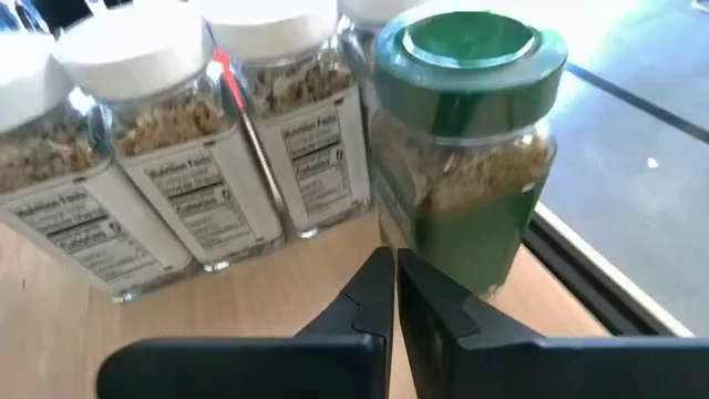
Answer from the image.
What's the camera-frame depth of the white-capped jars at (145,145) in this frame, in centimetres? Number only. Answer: 11.9
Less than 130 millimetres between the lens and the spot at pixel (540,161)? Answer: Yep.
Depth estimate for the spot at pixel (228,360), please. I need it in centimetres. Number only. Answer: 3.5
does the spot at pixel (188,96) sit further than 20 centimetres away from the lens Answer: Nope.
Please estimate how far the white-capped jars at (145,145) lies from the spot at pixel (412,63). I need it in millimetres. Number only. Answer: 92
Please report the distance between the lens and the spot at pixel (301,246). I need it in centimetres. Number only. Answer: 18.0
